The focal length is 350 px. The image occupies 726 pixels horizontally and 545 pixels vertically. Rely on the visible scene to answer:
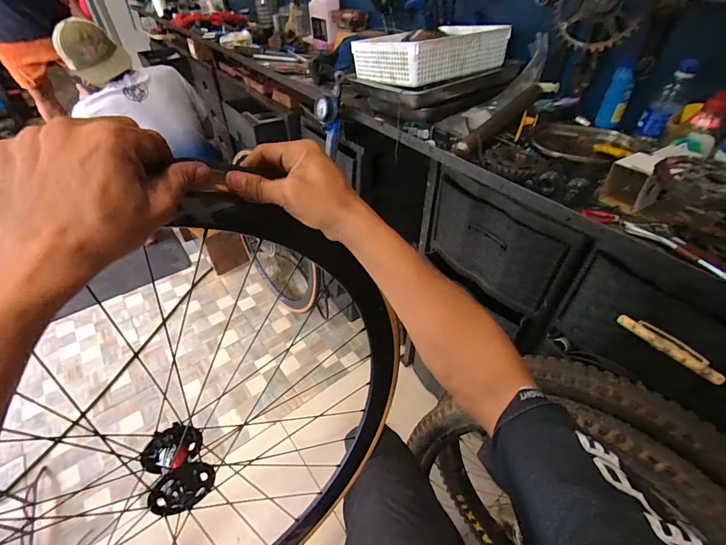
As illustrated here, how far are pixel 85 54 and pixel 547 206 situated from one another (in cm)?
160.8

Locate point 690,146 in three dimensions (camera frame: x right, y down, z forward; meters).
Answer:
(0.571, -0.220, 0.615)

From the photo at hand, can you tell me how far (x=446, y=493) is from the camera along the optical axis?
3.148 ft

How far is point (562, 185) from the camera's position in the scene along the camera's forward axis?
1.958 ft

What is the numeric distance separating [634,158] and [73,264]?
0.740 meters

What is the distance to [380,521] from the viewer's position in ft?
1.781

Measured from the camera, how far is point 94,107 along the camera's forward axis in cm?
123.2

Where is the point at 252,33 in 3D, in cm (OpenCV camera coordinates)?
(-44.4, -96.2, 142.3)

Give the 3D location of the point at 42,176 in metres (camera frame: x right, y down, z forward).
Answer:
(-0.191, -0.057, 0.210)

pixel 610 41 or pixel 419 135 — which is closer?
pixel 610 41

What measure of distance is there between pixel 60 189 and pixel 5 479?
1.443 metres

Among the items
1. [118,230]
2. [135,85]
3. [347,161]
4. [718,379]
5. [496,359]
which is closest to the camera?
[118,230]

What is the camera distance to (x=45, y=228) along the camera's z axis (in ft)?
0.676

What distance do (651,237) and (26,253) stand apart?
0.701 m

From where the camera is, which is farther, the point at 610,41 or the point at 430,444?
the point at 430,444

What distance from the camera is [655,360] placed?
545 millimetres

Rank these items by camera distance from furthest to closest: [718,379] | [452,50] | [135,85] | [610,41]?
[135,85]
[452,50]
[610,41]
[718,379]

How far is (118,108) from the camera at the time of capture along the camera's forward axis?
1.266 metres

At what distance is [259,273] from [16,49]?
1.851 meters

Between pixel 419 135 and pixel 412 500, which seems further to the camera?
pixel 419 135

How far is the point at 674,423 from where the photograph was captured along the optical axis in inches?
19.90

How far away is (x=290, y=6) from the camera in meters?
1.509

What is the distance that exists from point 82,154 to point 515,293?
0.737 metres
